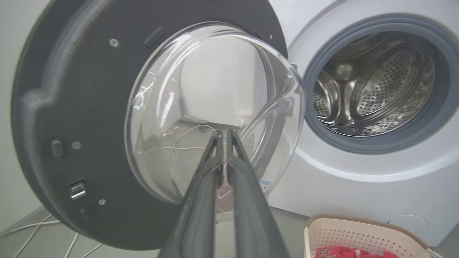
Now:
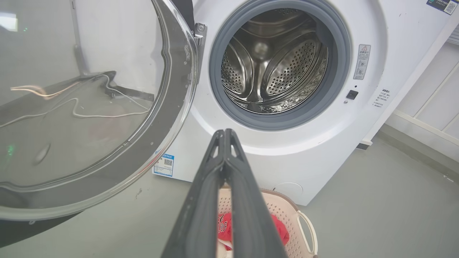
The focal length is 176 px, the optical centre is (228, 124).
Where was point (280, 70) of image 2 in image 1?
[370, 88]
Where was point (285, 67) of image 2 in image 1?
[376, 83]
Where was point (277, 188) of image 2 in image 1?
[392, 221]
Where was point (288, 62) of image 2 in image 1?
[379, 77]
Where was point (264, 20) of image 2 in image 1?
hidden
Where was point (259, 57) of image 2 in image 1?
[343, 78]
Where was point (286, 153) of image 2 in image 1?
[399, 179]
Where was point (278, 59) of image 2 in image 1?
[367, 76]
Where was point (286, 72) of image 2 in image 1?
[378, 88]
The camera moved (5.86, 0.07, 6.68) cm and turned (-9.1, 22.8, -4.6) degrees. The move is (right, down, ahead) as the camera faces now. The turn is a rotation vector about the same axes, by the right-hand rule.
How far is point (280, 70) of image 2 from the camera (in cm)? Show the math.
Match in image 1: (370, 88)
Lens distortion: too large to triangulate
Depth ≈ 77.9 cm
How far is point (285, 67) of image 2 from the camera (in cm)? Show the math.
Match in image 1: (376, 83)
Lens distortion: too large to triangulate
Depth ≈ 76.5 cm
